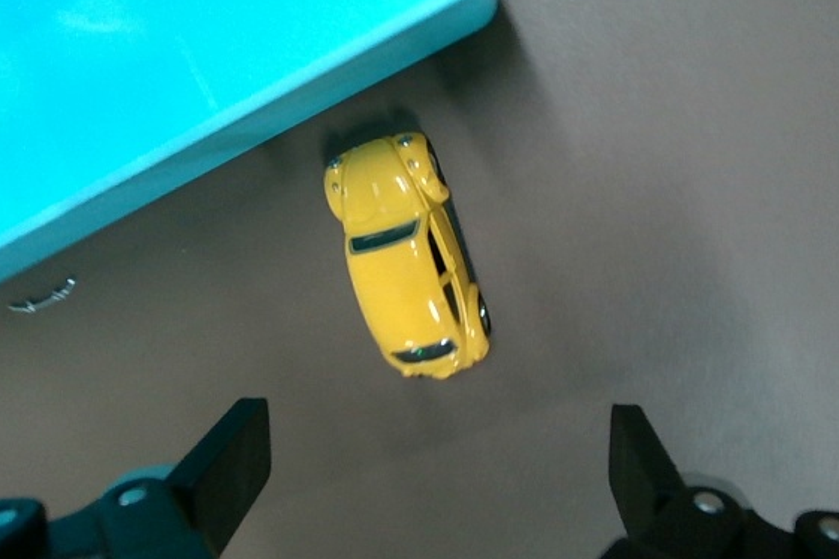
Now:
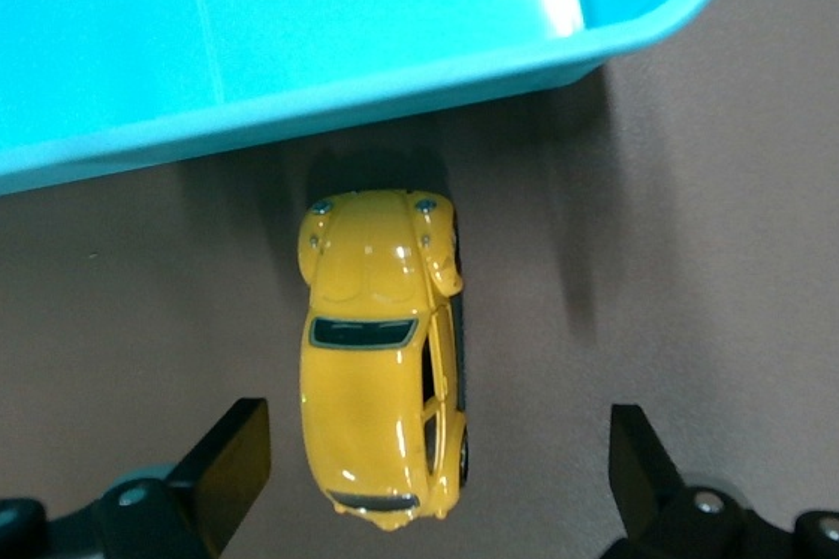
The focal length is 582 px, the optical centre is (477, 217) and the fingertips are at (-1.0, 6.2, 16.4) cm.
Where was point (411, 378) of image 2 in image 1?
[425, 256]
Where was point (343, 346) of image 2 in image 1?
[373, 248]
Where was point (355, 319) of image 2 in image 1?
[377, 230]
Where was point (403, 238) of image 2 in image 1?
[395, 167]
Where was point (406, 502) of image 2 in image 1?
[446, 347]
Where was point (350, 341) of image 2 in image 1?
[378, 244]
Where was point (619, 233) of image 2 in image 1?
[551, 122]
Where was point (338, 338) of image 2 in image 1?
[370, 245]
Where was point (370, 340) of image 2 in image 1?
[390, 239]
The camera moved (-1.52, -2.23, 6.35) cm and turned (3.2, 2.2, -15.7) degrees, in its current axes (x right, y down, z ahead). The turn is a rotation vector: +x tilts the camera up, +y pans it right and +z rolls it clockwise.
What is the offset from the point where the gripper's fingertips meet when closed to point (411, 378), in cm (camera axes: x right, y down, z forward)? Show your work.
Same point in image 1: (425, 256)
Lens distortion: small
With the camera's turn undone = (425, 256) rotated by (-3.2, -2.2, 15.7) degrees = (389, 270)
Parallax in y = 270 - 378 = -108 px
Pixels from centre = 270 - 217 = 53 px
Depth = (focal length * move down - pixels from centre * move ahead) / parallax = (582 * (-2.23) - 53 * 6.35) / (-108) = (-1297.86 - 336.55) / (-108) = -1634.41 / (-108) = 15.1 cm
Right of the camera = (x - centre x) * depth / focal length = (411 - 477) * 15.1 / 582 = -1.7 cm
Down from the camera = (y - centre y) * depth / focal length = (378 - 217) * 15.1 / 582 = 4.2 cm
Offset = (right, down, depth) - fingertips = (-1.7, 4.2, 15.1) - (-1.0, 6.2, 16.4) = (-0.7, -2.0, -1.3) cm
Between the fingers? no
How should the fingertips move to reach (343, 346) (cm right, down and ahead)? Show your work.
Same point in image 1: (373, 248)
Lens distortion: small
With the camera's turn undone = (373, 248) rotated by (-3.2, -2.2, 15.7) degrees = (341, 248)
Parallax in y = 248 - 346 = -98 px
Pixels from centre = 248 - 217 = 31 px
Depth = (focal length * move down - pixels from centre * move ahead) / parallax = (582 * (-2.23) - 31 * 6.35) / (-98) = (-1297.86 - 196.85) / (-98) = -1494.71 / (-98) = 15.3 cm
Right of the camera = (x - centre x) * depth / focal length = (343 - 477) * 15.3 / 582 = -3.5 cm
Down from the camera = (y - centre y) * depth / focal length = (346 - 217) * 15.3 / 582 = 3.4 cm
Offset = (right, down, depth) - fingertips = (-3.5, 3.4, 15.3) - (-1.0, 6.2, 16.4) = (-2.5, -2.8, -1.1) cm
Between the fingers? no
